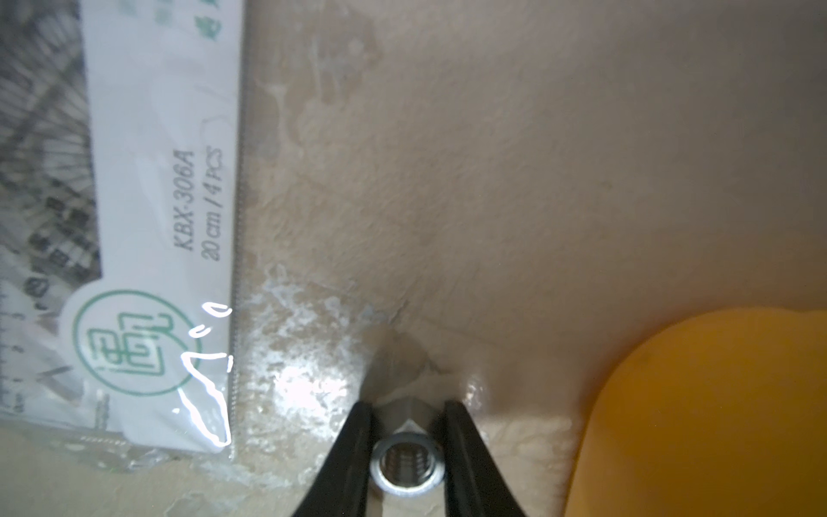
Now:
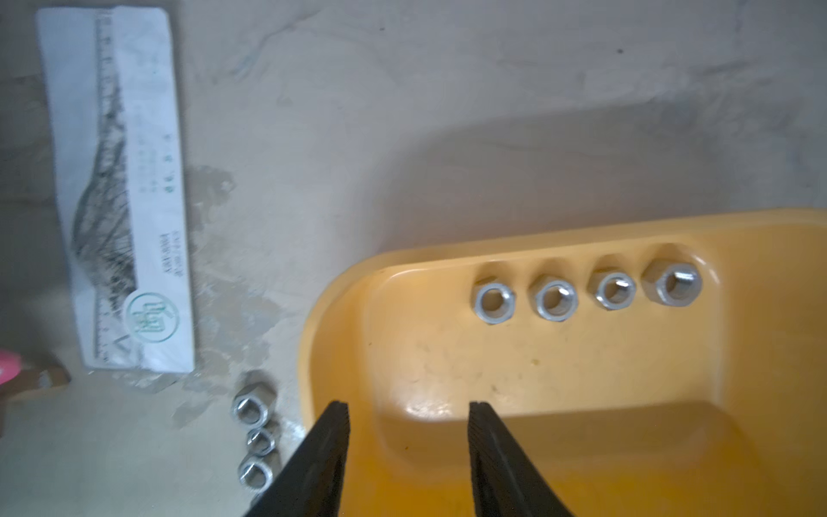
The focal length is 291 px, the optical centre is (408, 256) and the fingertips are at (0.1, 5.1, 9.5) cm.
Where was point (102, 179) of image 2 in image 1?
out of view
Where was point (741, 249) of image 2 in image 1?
out of view
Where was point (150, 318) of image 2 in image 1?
[133, 346]
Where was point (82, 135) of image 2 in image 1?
out of view
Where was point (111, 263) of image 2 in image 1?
[33, 205]
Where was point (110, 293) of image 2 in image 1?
[27, 271]
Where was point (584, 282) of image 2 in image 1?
out of view
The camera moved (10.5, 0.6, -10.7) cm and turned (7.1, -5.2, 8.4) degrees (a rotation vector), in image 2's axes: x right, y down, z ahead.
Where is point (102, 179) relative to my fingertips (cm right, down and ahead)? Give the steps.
Same point in image 1: out of view, so can't triangulate
Depth ~ 18.3 cm
Right of the camera ~ -19.4 cm
Down from the camera ~ -4.5 cm
From the fingertips = (right, down, depth) - fingertips = (-19.4, -4.5, 18.3) - (0.1, 5.1, 9.5) = (-19.5, -9.6, 8.8) cm
Is that point where the fingertips would close? no
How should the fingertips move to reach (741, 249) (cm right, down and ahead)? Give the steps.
Same point in image 1: out of view, so can't triangulate
Depth ~ 15.6 cm
Right of the camera ~ 18.0 cm
Down from the camera ~ -0.4 cm
From the fingertips = (right, down, depth) - fingertips = (18.0, -0.4, 15.6) - (0.1, 5.1, 9.5) = (17.9, -5.5, 6.1) cm
Is that point where the fingertips would close? no
